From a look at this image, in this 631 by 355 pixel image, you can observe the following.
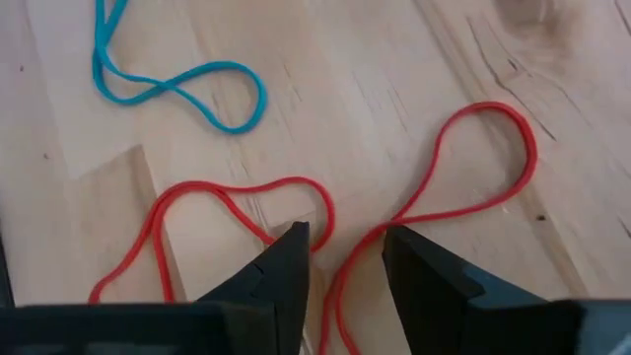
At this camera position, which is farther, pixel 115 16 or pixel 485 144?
pixel 115 16

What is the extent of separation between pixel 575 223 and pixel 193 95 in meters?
0.107

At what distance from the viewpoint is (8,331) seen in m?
0.034

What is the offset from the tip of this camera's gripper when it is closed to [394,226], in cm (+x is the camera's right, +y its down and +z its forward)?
(0.8, -0.6, -2.6)

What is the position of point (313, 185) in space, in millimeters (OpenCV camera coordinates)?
(-3, 2, 84)

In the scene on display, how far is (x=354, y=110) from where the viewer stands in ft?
0.284

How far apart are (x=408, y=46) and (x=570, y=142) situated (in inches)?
1.81

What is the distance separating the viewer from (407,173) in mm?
80

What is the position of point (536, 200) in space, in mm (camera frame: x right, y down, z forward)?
(51, 5, 75)

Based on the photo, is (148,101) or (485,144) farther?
(148,101)

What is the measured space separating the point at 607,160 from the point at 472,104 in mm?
33

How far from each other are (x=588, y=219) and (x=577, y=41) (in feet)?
0.142

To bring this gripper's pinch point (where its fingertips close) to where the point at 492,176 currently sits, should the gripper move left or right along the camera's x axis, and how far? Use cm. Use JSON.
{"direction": "right", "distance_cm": 3.0}

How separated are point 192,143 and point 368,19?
6.1 centimetres

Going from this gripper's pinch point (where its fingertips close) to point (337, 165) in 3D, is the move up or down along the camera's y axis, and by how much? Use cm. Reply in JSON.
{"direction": "up", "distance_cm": 2.2}

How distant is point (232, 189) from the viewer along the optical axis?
8.9cm

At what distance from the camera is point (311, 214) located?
0.282 ft

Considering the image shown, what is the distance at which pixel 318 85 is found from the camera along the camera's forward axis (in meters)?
0.090

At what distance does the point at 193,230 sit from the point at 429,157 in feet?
0.223

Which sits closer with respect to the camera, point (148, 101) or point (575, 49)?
point (575, 49)

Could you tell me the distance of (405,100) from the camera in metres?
0.084

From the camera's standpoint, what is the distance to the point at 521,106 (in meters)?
0.078

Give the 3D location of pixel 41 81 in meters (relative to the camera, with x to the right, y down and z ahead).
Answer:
(-0.097, -0.033, 0.108)

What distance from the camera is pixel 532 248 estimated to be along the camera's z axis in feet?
0.244

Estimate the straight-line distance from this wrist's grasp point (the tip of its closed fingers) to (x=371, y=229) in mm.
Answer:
28
